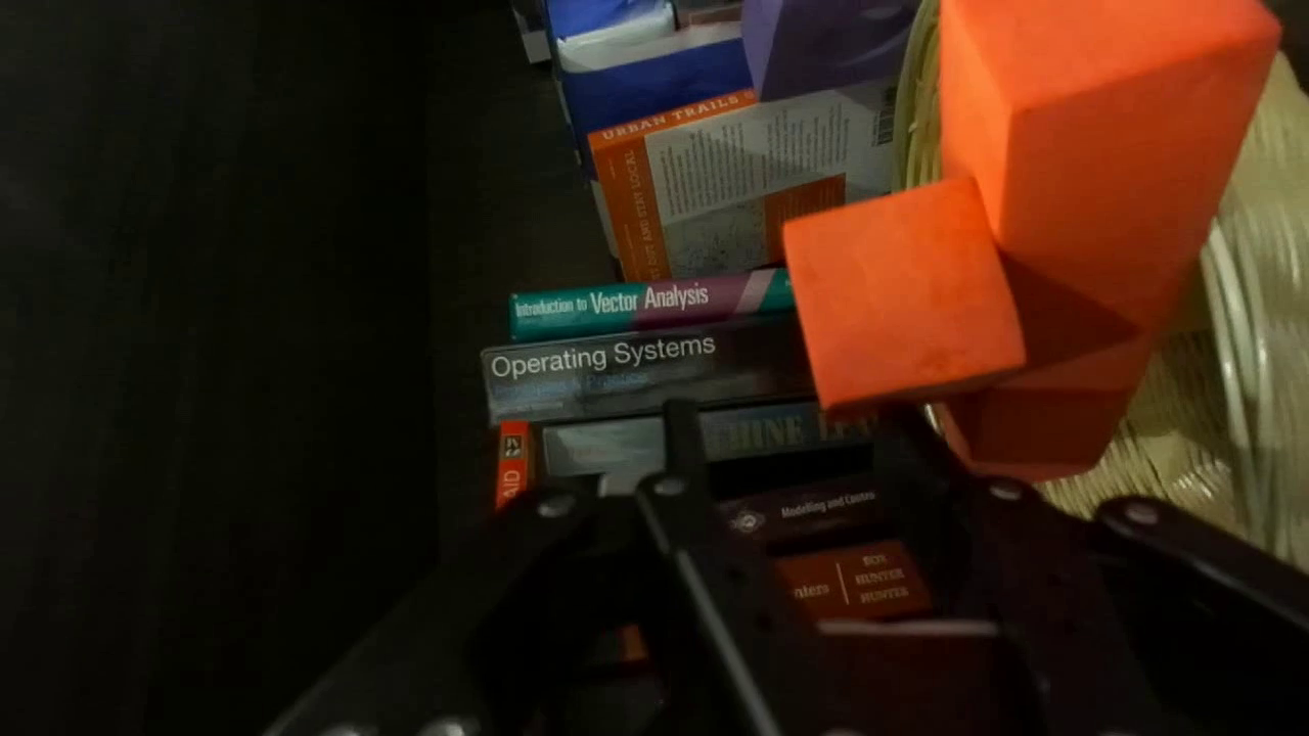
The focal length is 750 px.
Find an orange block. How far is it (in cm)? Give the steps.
Location: (904, 292)
Edges: (801, 324), (1004, 273)
Apparent size = sqrt((1004 - 801)**2 + (324 - 273)**2) = 209 px
Actual size ~ 3.6 cm
Distance from the camera = focal length * actual size / apparent size = 750 * 3.6 / 209 = 12.9 cm
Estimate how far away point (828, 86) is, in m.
0.313
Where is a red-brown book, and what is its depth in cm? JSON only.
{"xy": [854, 582], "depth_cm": 29.8}
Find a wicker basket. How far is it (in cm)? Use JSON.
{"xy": [1257, 203], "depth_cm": 14.7}
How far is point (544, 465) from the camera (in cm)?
32.2
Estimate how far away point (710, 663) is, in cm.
8.8
